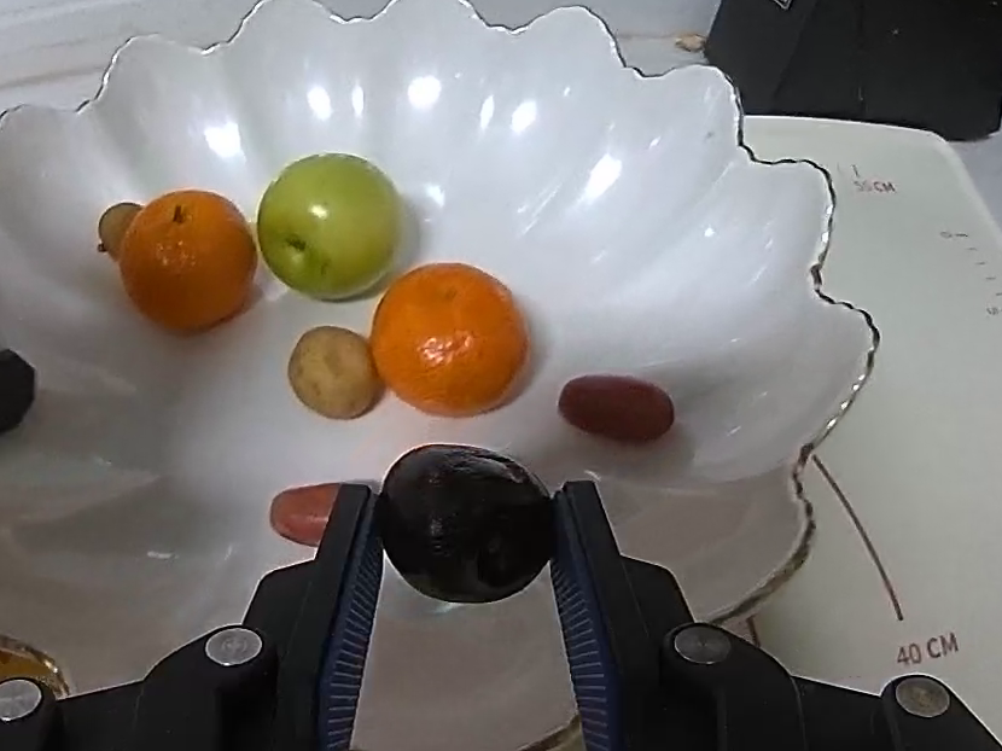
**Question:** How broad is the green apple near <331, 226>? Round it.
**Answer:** 2 inches.

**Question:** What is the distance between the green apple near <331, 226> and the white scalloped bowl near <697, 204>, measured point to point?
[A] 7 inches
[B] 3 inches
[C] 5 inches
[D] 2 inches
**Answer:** C

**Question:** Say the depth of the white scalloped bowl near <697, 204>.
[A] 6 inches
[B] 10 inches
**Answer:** B

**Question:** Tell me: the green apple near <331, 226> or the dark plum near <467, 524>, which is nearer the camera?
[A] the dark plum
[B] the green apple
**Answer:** A

